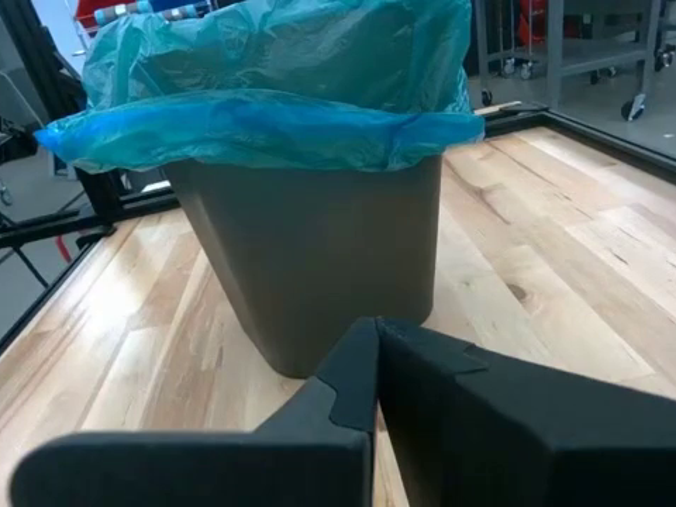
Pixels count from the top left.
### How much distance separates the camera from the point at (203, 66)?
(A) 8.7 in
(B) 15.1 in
A

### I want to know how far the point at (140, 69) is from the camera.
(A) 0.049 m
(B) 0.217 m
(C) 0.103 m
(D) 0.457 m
B

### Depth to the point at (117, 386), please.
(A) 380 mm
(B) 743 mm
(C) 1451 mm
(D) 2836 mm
A

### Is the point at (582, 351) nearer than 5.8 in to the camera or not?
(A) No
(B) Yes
A

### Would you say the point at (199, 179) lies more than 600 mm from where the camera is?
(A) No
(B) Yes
A

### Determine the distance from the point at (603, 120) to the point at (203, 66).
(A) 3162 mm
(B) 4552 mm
A

